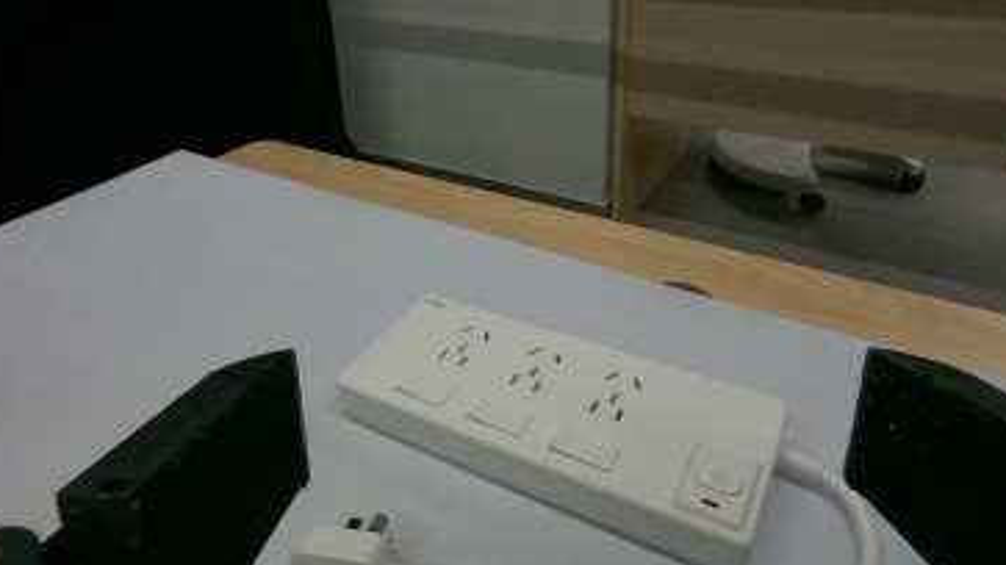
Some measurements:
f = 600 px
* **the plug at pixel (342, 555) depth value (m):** 0.22
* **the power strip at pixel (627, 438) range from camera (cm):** 27
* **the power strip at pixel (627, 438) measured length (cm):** 21
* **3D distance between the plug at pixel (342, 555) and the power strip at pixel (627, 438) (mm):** 130
